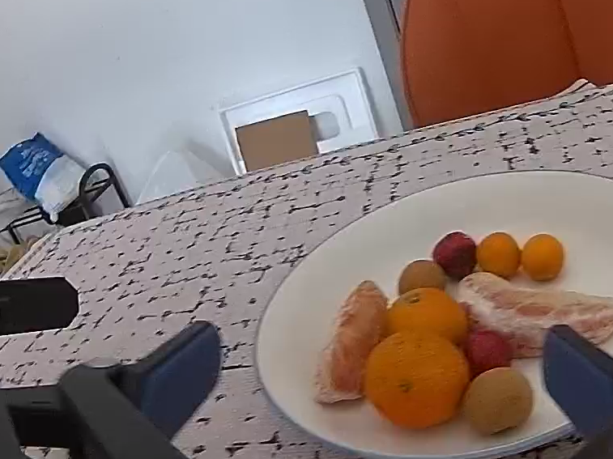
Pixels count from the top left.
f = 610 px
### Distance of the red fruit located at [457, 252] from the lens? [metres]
0.319 m, roughly.

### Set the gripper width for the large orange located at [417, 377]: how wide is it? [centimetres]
Somewhere near 4.0 cm.

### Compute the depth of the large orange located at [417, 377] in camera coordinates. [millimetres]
I'd estimate 224 mm.

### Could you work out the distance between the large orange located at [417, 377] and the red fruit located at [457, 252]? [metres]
0.106 m or so.

